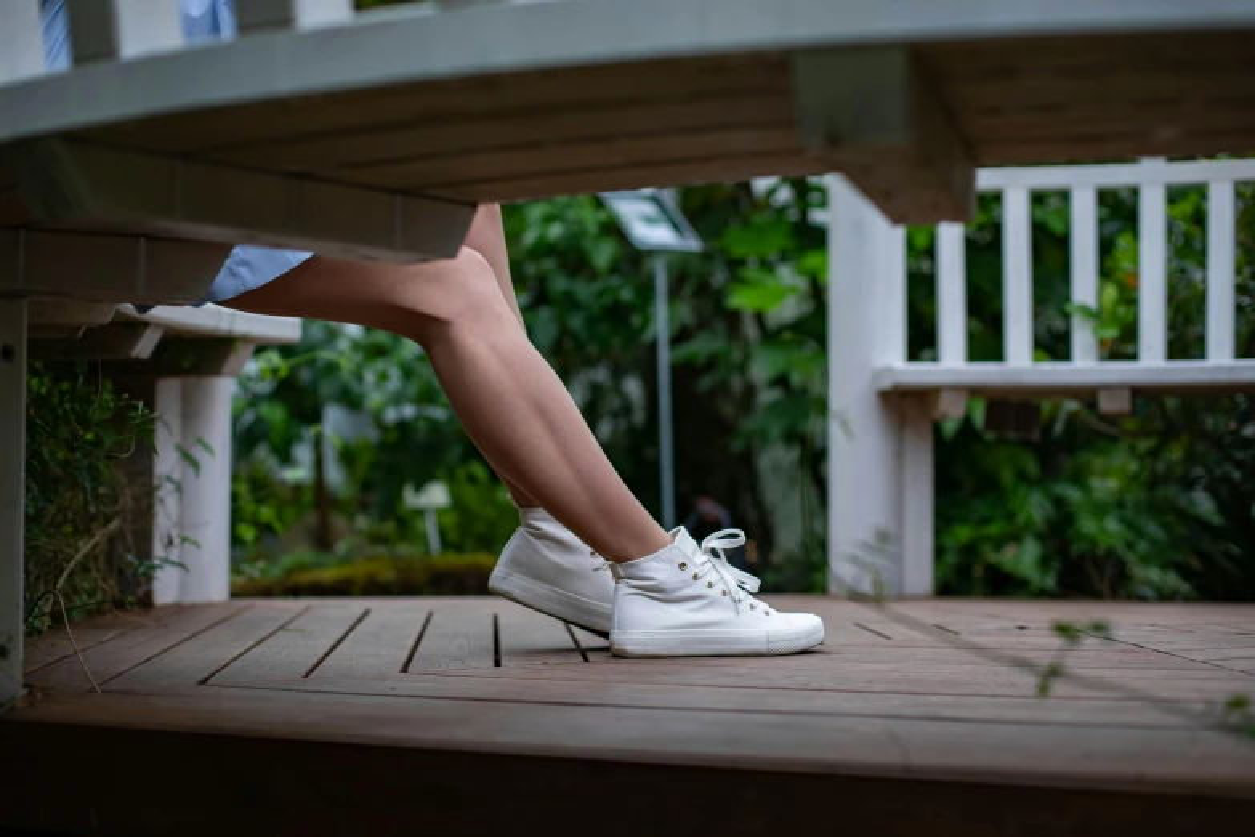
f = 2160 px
I'd like the real length of the white sneaker located at (701, 606), please. Answer in a sentence. Physically, the white sneaker located at (701, 606) is about 0.25 metres in length.
Work out how far the shoelace located at (726, 570) is from the camera's viewpoint. Answer in a sentence. Along the camera's viewing axis, the shoelace located at (726, 570) is 2.66 metres out.
